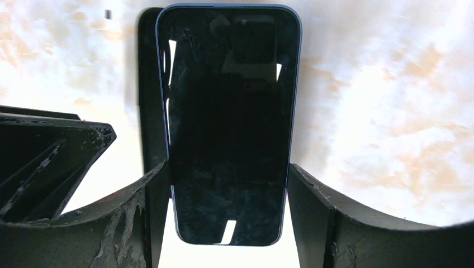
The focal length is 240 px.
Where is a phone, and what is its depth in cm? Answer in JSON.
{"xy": [229, 44], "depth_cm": 11.7}
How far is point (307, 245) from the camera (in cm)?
10.8
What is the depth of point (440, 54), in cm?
14.4
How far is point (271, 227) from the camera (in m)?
0.16
